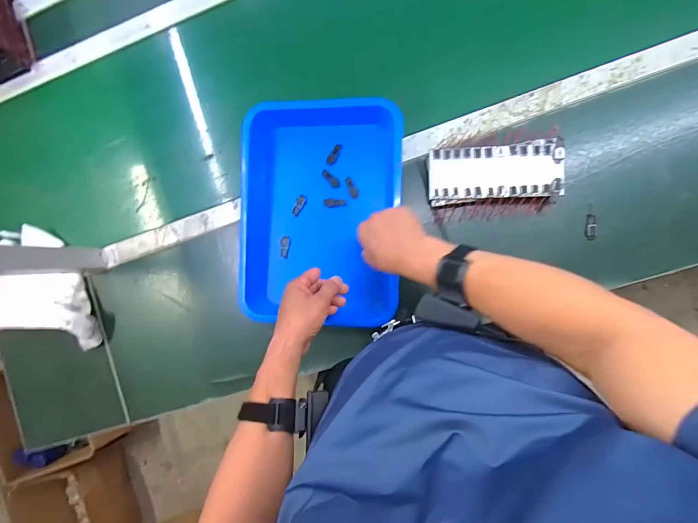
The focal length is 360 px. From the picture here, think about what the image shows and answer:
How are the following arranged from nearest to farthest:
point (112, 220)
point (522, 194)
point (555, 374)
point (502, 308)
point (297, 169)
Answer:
1. point (555, 374)
2. point (502, 308)
3. point (522, 194)
4. point (297, 169)
5. point (112, 220)

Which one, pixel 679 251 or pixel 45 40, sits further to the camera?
pixel 45 40

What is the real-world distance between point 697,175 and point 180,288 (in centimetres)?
88.0

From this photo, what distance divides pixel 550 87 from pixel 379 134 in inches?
11.12

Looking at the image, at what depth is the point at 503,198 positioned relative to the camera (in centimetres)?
56.6

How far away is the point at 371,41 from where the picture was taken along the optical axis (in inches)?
34.28

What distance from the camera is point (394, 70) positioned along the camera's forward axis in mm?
895

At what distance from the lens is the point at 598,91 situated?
0.568m

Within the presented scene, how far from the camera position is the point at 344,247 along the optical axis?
0.632m

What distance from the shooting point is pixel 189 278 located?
0.673 metres

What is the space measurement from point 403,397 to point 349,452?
0.202ft

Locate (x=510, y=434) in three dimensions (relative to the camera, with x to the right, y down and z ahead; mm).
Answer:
(112, 120, 251)

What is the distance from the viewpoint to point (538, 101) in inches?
23.01

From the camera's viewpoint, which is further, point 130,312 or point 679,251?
point 130,312

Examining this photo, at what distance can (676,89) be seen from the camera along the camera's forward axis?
55.9cm

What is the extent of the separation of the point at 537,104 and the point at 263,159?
0.462m

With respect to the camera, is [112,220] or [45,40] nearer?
[45,40]

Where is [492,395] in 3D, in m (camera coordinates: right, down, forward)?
(0.113, 0.105, 0.285)

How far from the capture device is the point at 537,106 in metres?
0.585

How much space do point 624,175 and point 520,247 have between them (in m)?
0.188

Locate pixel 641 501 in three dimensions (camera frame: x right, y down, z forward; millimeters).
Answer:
(136, 111, 168)

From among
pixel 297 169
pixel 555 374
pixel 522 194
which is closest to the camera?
pixel 555 374

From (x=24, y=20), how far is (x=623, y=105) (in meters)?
1.114
